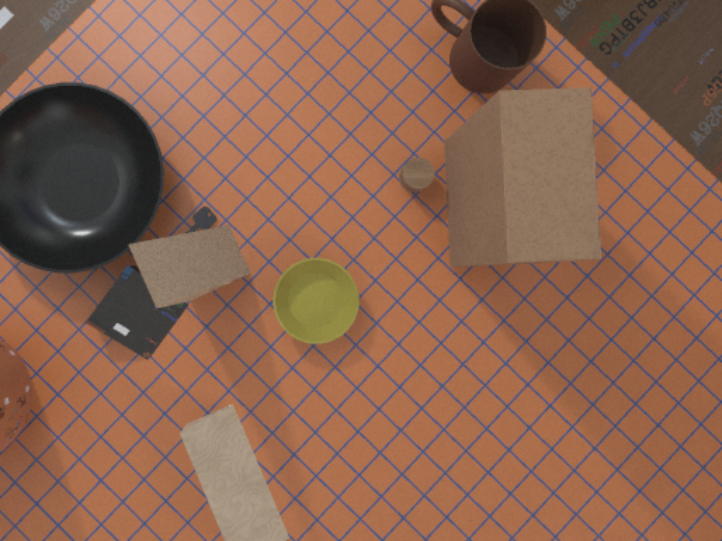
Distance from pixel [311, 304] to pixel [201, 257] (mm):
136
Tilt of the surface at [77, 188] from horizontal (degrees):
0
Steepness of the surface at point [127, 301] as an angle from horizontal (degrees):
28
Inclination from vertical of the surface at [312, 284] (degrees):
90
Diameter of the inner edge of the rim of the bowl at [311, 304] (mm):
80
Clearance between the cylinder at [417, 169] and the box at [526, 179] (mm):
17
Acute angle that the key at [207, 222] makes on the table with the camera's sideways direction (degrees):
42
